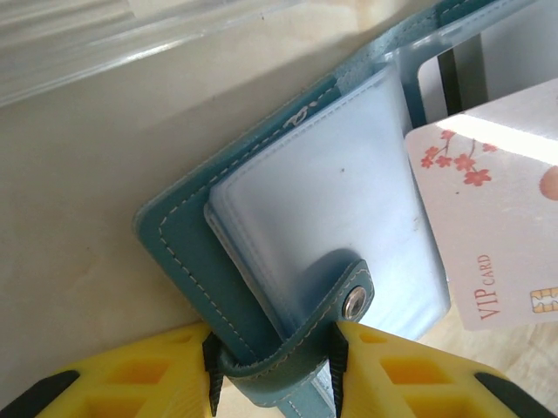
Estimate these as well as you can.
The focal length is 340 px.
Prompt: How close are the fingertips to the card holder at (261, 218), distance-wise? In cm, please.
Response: 3.8 cm.

